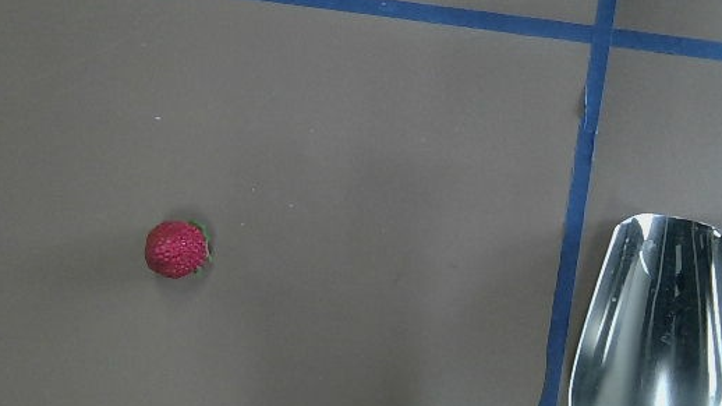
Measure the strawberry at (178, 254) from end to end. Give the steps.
Actual size ~ 3.1 cm
Endpoints: (178, 219), (178, 278)
Size in the image = 278 - 219 = 59 px
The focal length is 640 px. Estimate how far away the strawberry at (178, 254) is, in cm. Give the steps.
Distance from the camera = focal length * actual size / size in the image = 640 * 3.1 / 59 = 33.6 cm
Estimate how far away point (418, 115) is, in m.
0.358
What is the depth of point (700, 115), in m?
0.352
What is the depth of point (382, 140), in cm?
35.9
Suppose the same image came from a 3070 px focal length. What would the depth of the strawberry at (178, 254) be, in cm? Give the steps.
Distance from the camera = focal length * actual size / size in the image = 3070 * 3.1 / 59 = 161.3 cm
